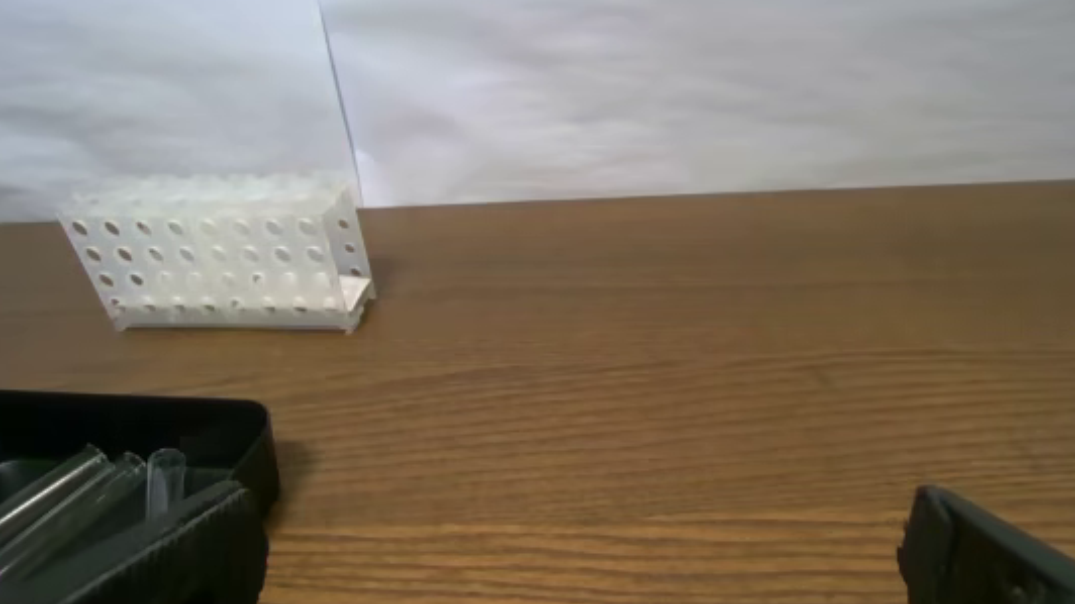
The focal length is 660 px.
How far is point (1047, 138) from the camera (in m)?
0.59
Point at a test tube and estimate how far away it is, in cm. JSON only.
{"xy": [33, 499], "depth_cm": 31.2}
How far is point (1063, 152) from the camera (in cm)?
60.2
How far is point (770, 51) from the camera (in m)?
0.55
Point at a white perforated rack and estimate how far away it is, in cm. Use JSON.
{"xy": [209, 251], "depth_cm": 45.0}
